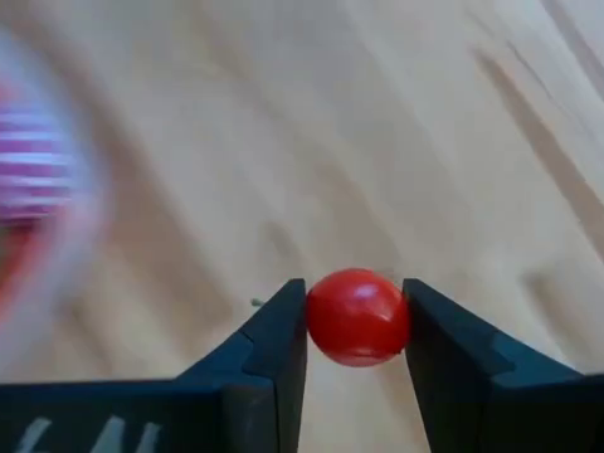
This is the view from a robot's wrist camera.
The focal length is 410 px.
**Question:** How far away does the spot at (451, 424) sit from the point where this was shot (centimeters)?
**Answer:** 7.2 cm

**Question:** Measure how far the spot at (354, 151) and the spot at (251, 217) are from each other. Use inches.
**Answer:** 2.5 in

